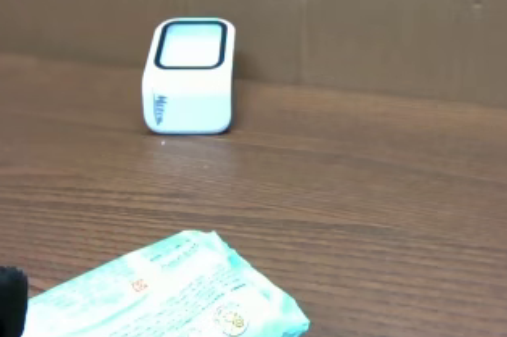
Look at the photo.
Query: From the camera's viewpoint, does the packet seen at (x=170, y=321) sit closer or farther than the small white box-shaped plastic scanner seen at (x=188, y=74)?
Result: Closer.
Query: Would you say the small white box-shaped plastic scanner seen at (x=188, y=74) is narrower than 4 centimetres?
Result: No.
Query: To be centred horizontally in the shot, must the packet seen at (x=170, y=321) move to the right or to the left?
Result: Right.
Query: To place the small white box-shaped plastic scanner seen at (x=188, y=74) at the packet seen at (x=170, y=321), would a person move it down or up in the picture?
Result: Down.
